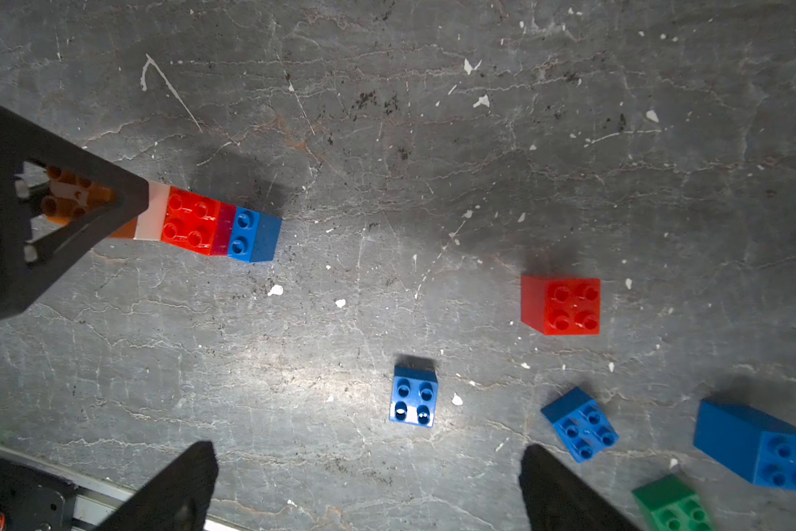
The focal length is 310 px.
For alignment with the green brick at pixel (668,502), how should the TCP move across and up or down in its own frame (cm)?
It's 20.1 cm right and 13.4 cm down in the gripper's frame.
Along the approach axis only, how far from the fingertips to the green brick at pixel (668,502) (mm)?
It's 66 mm.
